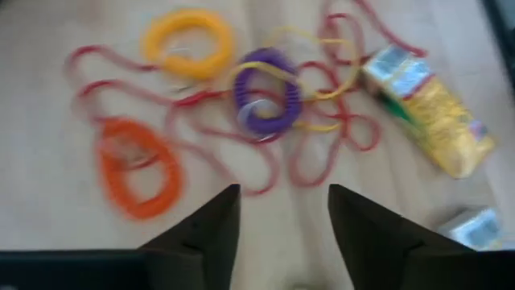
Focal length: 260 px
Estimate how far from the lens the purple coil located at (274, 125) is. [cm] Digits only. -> 16.5
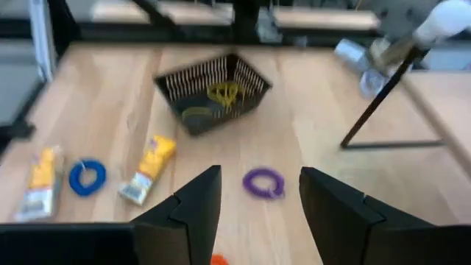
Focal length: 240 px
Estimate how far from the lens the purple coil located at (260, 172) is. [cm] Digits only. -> 32.9
